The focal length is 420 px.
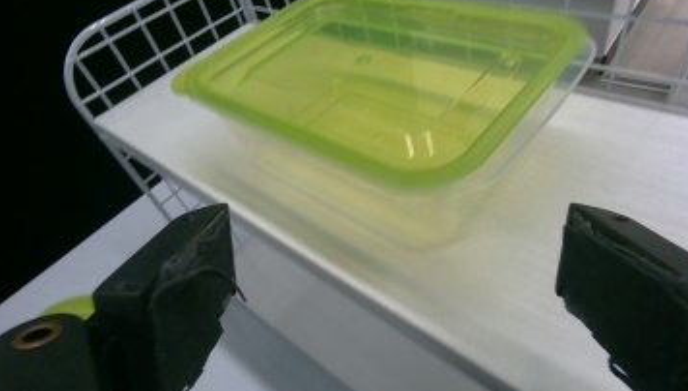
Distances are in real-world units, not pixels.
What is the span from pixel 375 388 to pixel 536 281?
0.680 ft

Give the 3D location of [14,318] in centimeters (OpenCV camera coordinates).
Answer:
(-35.7, 13.4, 46.5)

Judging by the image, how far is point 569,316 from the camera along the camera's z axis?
0.131 m

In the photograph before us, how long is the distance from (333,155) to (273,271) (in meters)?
0.290

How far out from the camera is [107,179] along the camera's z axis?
0.657 meters

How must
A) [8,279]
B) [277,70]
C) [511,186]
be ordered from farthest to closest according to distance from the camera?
[8,279] > [277,70] > [511,186]

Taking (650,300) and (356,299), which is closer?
(650,300)

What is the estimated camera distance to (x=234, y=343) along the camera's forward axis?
0.381m

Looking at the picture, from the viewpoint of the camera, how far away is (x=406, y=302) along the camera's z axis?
14.7 centimetres

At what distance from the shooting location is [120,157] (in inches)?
12.63

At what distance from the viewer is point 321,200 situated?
0.192 m

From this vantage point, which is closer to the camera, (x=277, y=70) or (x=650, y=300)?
(x=650, y=300)

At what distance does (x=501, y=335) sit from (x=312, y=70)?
16.0 cm

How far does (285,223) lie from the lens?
0.613 ft

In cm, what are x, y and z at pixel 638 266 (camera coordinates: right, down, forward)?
(5.0, 1.2, 6.9)

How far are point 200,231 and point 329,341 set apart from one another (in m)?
0.284

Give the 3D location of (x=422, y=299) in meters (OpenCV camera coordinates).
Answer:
(0.028, 0.037, 0.147)

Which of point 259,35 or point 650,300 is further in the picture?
point 259,35

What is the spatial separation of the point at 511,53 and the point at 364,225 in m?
0.098

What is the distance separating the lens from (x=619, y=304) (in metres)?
0.073

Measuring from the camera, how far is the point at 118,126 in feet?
0.925

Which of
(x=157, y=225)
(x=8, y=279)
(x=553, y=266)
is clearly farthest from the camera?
(x=8, y=279)

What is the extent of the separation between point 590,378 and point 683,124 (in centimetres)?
12.6
